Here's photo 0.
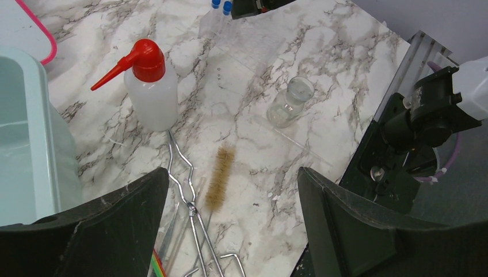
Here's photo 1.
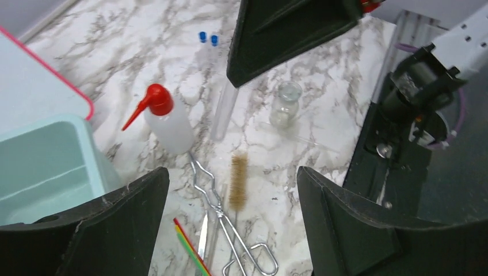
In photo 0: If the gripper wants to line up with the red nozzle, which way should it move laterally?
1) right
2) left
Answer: 2) left
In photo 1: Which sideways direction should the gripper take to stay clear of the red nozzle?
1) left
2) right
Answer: 2) right
